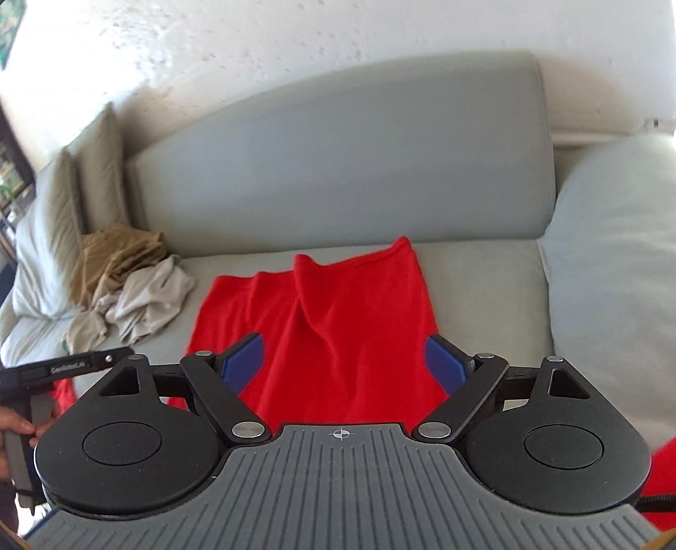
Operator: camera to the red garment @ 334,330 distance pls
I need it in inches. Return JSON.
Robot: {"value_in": 14.6}
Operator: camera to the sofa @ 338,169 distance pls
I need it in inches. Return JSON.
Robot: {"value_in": 17.9}
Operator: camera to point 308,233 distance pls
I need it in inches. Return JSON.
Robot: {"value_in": 20.3}
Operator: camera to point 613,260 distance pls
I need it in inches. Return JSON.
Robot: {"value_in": 9.5}
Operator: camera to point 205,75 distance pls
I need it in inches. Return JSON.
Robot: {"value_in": 21.2}
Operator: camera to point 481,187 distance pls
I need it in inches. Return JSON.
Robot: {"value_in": 15.1}
